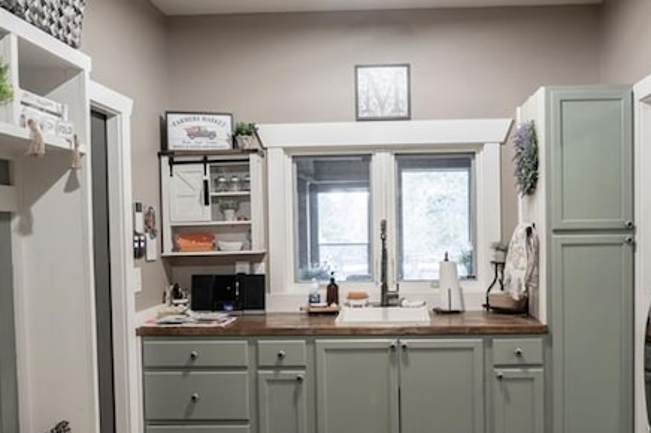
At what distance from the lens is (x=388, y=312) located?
330 cm

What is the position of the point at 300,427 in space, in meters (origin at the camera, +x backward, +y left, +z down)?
(-2.99, 0.13, 1.11)

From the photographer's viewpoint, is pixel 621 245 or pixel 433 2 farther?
pixel 433 2

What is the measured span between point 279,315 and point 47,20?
2.06m

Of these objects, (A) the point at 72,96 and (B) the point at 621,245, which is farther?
(B) the point at 621,245

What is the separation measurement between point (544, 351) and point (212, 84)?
100 inches

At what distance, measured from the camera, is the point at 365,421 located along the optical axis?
2.95 m

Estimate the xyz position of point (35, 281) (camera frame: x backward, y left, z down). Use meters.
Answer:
(-2.04, 0.99, 0.23)

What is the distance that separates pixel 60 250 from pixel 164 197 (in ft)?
5.10

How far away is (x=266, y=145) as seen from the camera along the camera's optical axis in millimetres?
3686

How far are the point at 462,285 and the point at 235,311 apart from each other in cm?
142

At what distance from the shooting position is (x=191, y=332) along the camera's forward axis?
306 centimetres

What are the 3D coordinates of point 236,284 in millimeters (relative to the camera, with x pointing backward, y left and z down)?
(-3562, 540, 420)

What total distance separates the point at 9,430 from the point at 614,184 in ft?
9.16

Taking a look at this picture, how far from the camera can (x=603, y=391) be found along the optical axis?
279cm

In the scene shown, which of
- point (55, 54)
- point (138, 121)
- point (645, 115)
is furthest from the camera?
point (138, 121)

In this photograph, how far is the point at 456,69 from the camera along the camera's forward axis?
11.7 ft

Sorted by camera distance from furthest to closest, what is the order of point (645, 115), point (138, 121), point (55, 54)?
point (138, 121)
point (645, 115)
point (55, 54)

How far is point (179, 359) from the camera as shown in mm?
3079

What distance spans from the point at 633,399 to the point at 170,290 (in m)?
2.67

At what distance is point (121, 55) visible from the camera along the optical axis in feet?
10.2

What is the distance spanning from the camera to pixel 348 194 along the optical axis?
147 inches

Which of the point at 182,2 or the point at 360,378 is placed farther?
the point at 182,2
